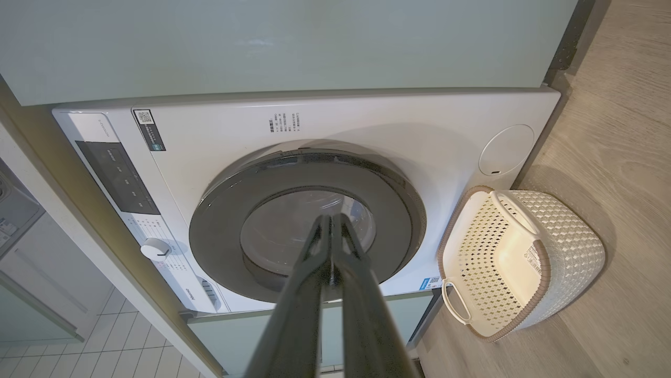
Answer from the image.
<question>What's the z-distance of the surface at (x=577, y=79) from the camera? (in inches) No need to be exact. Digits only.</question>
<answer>16</answer>
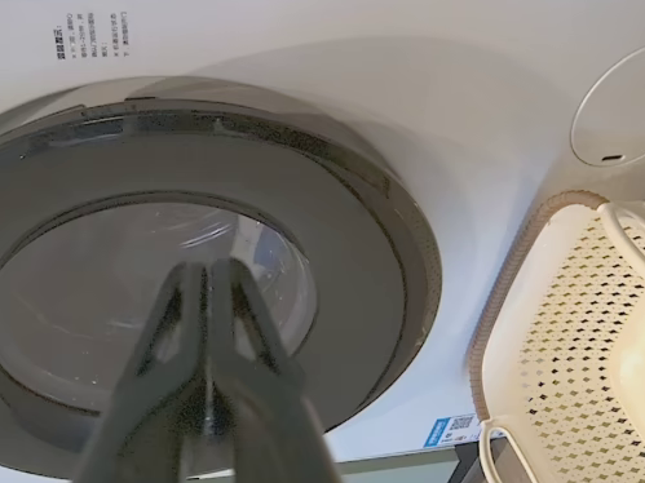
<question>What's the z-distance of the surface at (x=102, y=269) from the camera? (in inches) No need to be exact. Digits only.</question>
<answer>19</answer>
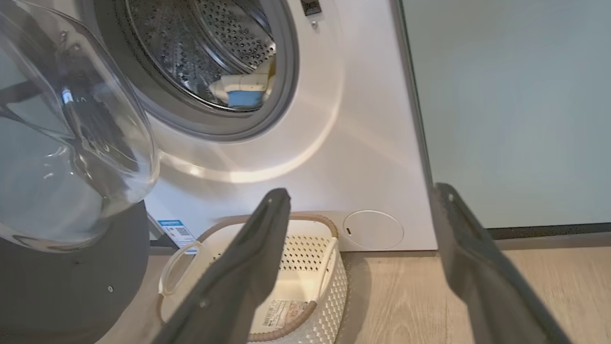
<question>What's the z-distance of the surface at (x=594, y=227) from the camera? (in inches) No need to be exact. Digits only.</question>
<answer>18</answer>
